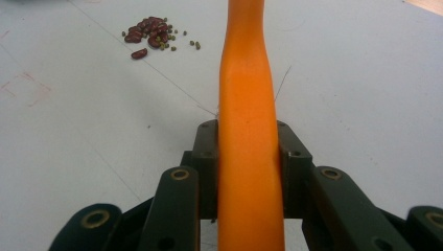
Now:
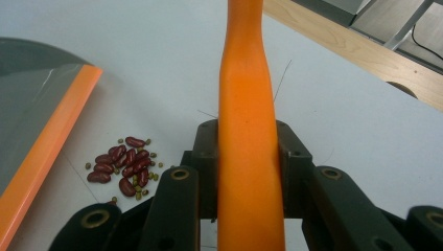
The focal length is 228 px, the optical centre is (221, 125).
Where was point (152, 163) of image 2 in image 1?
[169, 31]
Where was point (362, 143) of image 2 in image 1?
[327, 17]
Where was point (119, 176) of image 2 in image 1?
[147, 38]
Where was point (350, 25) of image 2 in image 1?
out of view
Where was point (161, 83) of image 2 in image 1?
out of view
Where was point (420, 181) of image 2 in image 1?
[369, 37]
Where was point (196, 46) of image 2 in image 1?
out of view
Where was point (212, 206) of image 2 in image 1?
on the gripper
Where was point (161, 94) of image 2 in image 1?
out of view
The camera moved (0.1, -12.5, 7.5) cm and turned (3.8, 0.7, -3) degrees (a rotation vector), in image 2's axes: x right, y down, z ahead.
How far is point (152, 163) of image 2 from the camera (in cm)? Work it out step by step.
In image 1: (169, 31)
Lens distortion: small
Corrected for the turn = (169, 31) rotated by (-3.8, -0.7, 3) degrees = (172, 45)
Shift in y = 45 - 163 = -118 px
Pixels from centre = 45 - 125 = -80 px
Depth = (focal length · move down - pixels from centre · move ahead) / shift = (228 · (-12.5) - (-80) · 7.5) / (-118) = (-2850 - (-600)) / (-118) = -2250 / (-118) = 19.1 cm
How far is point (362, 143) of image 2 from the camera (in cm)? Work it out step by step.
In image 1: (327, 17)
Lens distortion: small
Corrected for the turn = (327, 17) rotated by (-3.8, -0.7, 3) degrees = (326, 41)
Shift in y = 41 - 143 = -102 px
Pixels from centre = 41 - 125 = -84 px
Depth = (focal length · move down - pixels from centre · move ahead) / shift = (228 · (-12.5) - (-84) · 7.5) / (-102) = (-2850 - (-630)) / (-102) = -2220 / (-102) = 21.8 cm
